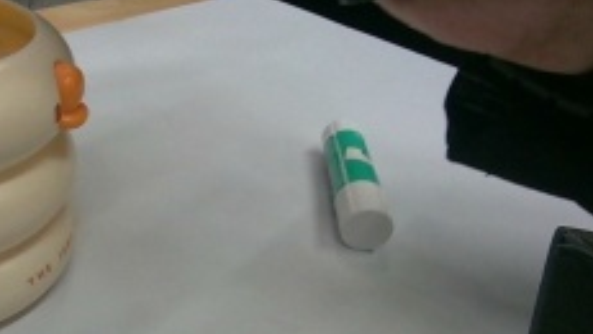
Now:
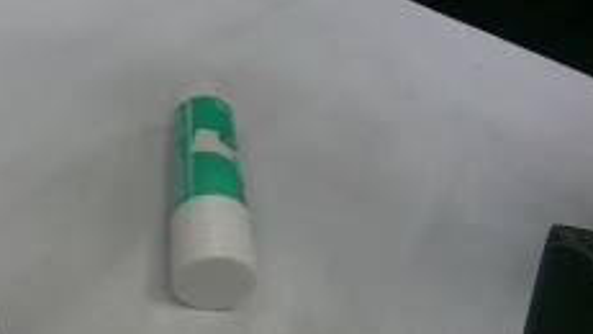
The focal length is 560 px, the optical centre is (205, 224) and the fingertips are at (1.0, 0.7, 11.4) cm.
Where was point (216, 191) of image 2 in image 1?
[363, 178]
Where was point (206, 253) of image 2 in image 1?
[361, 209]
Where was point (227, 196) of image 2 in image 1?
[369, 181]
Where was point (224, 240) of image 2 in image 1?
[372, 203]
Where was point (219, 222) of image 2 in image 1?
[367, 194]
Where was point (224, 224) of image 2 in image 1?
[371, 196]
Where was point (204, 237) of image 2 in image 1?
[358, 202]
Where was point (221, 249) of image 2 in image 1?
[371, 207]
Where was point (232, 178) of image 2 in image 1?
[371, 174]
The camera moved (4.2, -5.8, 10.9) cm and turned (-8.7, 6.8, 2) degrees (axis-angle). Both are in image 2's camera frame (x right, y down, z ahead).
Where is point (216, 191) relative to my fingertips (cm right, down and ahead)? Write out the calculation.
Match in image 1: (363, 178)
Lens distortion: small
With the camera's turn undone = (363, 178) rotated by (8.7, -6.8, -2) degrees = (293, 89)
Disparity in y = 89 − 191 = -102 px
Pixels from centre = 89 − 224 = -135 px
Depth = (focal length × move down − pixels from centre × move ahead) ÷ disparity = (560 × (-5.8) − (-135) × 10.9) ÷ (-102) = (-3248 − (-1471.5)) ÷ (-102) = -1776.5 ÷ (-102) = 17.4 cm
Right of the camera = (x − centre x) × depth ÷ focal length = (216 − 205) × 17.4 ÷ 560 = 0.3 cm
Down from the camera = (y − centre y) × depth ÷ focal length = (191 − 224) × 17.4 ÷ 560 = -1.0 cm
Offset = (right, down, depth) − fingertips = (0.3, -1.0, 17.4) − (1.0, 0.7, 11.4) = (-0.7, -1.7, 6.0) cm
Would closing now pinch that exact spot? no
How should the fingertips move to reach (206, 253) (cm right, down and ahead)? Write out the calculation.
Match in image 1: (361, 209)
Lens distortion: small
With the camera's turn undone = (361, 209) rotated by (8.7, -6.8, -2) degrees = (291, 120)
Disparity in y = 120 − 253 = -133 px
Pixels from centre = 120 − 224 = -104 px
Depth = (focal length × move down − pixels from centre × move ahead) ÷ disparity = (560 × (-5.8) − (-104) × 10.9) ÷ (-133) = (-3248 − (-1133.6)) ÷ (-133) = -2114.4 ÷ (-133) = 15.9 cm
Right of the camera = (x − centre x) × depth ÷ focal length = (206 − 205) × 15.9 ÷ 560 = 0.0 cm
Down from the camera = (y − centre y) × depth ÷ focal length = (253 − 224) × 15.9 ÷ 560 = 0.8 cm
Offset = (right, down, depth) − fingertips = (0.0, 0.8, 15.9) − (1.0, 0.7, 11.4) = (-1.0, 0.1, 4.5) cm
Would closing now pinch that exact spot? no
